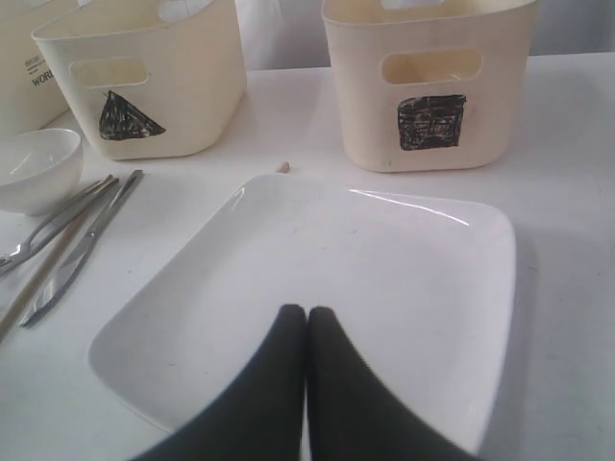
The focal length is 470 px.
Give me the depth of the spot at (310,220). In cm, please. About 40.6cm.
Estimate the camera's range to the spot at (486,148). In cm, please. About 41.5cm.
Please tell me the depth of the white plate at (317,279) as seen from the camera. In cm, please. About 34.6cm.
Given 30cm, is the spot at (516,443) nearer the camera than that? Yes.
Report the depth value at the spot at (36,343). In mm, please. About 340mm.
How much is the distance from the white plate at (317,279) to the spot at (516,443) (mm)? About 159mm.
